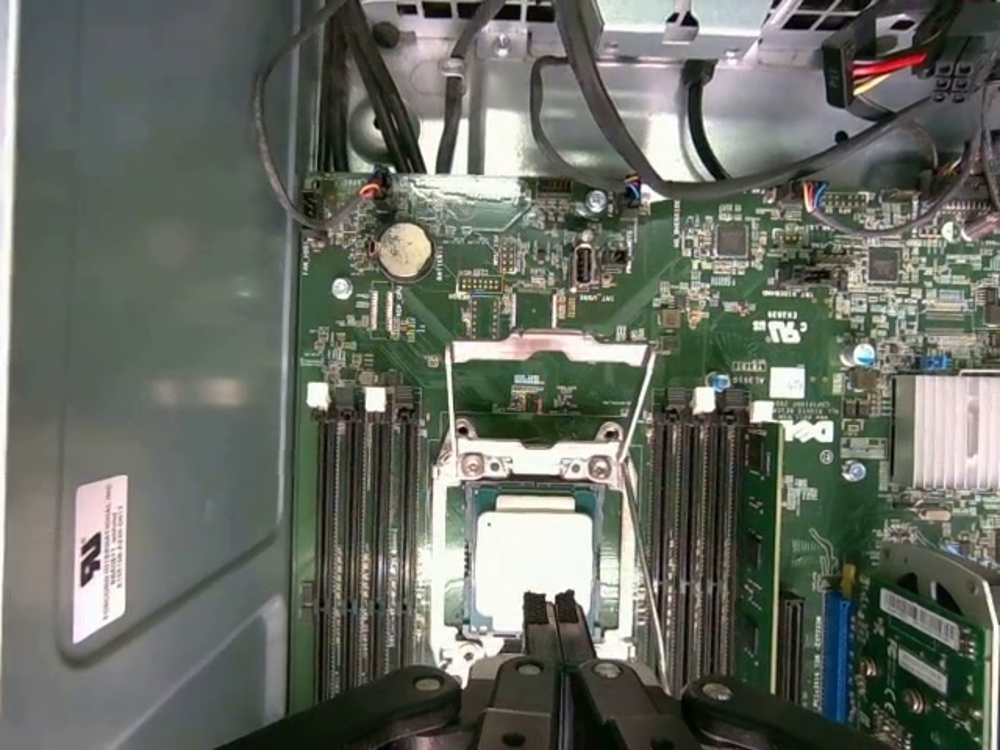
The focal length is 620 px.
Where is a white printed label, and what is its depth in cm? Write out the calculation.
Location: (102, 500)
Opposite edges: (98, 629), (101, 480)
Size in the image = sqrt((101 - 98)^2 + (629 - 480)^2) = 149 px
Real size: about 3.0 cm
Depth = focal length * real size / size in the image = 620 * 3.0 / 149 = 12.5 cm
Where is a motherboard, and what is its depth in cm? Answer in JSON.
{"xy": [710, 417], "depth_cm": 22.4}
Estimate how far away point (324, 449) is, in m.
0.230
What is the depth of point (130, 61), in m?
0.130
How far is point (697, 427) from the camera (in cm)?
22.9
